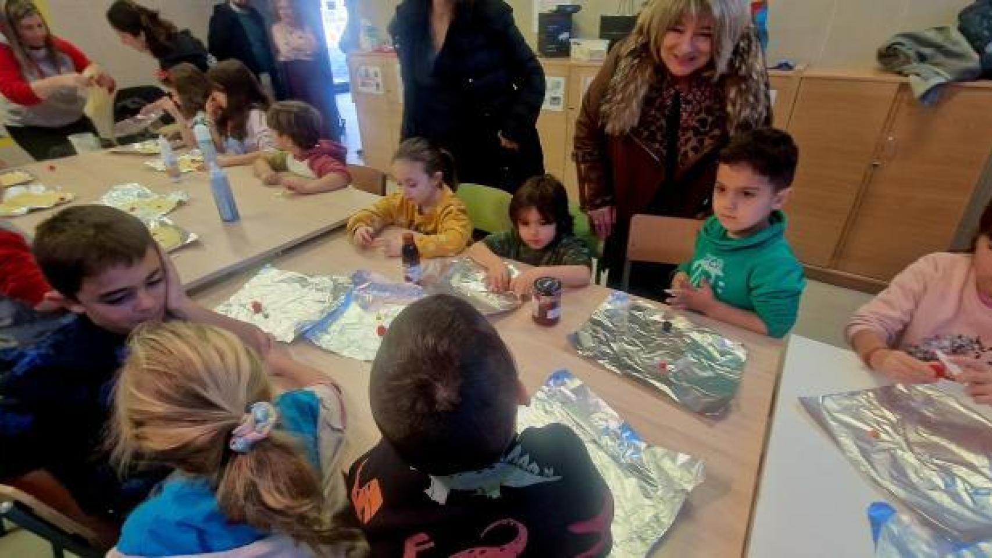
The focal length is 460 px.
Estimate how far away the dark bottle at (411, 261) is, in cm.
144.0
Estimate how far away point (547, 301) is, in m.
1.223
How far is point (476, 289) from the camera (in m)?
1.408
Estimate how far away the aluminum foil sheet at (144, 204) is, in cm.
192.4
